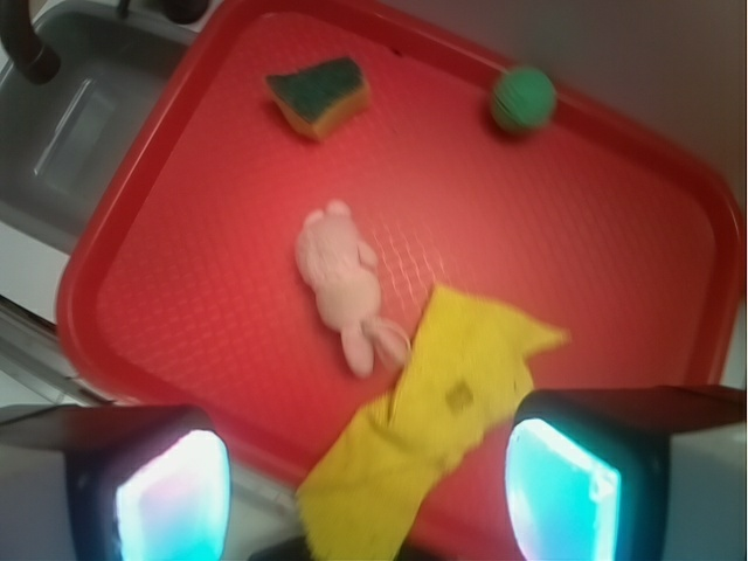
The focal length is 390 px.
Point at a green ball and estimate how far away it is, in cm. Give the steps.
Pixel: (523, 99)
Opposite edges: (491, 99), (555, 99)
Size in the image = 555 - 491 = 64 px
Actual size ≈ 4.4 cm
Distance = focal length × actual size / size in the image = 390 × 4.4 / 64 = 26.8 cm
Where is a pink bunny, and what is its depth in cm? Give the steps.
Pixel: (336, 262)
Opposite edges: (314, 212), (382, 359)
Size in the image = √((382 - 314)² + (359 - 212)²) = 162 px
Actual size ≈ 10.5 cm
Distance = focal length × actual size / size in the image = 390 × 10.5 / 162 = 25.3 cm
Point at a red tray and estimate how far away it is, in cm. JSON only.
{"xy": [586, 222], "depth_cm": 27.1}
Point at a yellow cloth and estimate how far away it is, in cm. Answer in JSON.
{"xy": [465, 380], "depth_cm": 24.4}
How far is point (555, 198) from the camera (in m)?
0.27
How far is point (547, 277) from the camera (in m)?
0.26
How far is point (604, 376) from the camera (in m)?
0.26
